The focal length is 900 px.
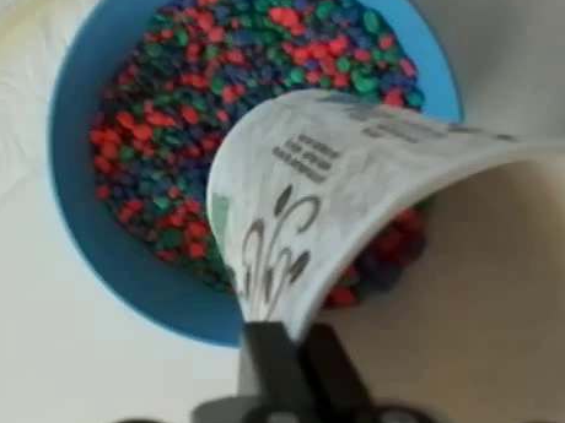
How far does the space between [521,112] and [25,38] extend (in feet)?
0.792

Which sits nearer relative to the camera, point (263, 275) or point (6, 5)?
point (263, 275)

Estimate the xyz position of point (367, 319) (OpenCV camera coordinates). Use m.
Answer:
(0.024, 0.032, 0.267)

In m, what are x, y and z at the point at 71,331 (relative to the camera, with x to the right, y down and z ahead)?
(-0.114, 0.065, 0.477)

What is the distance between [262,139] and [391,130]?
57 mm

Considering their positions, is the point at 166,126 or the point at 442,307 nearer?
the point at 442,307

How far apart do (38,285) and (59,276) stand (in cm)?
1.3

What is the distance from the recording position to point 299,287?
17.5 centimetres

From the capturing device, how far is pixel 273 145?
0.246m

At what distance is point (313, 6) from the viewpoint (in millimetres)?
407

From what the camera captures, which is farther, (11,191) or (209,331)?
(11,191)

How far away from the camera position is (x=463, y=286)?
257 millimetres

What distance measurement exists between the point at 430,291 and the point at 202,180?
0.183 meters

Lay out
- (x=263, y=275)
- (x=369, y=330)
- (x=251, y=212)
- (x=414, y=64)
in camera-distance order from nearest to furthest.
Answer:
1. (x=263, y=275)
2. (x=251, y=212)
3. (x=369, y=330)
4. (x=414, y=64)

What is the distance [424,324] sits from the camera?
0.845ft

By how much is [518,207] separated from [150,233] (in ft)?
0.737

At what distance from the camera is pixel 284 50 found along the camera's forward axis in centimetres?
41.4

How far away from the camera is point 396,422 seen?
0.131m

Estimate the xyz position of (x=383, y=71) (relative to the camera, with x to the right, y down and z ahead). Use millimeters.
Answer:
(42, -60, 415)

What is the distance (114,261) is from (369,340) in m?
0.186

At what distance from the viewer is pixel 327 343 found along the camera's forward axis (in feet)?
0.528

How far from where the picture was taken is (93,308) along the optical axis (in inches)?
18.68

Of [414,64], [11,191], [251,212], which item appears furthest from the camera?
[11,191]
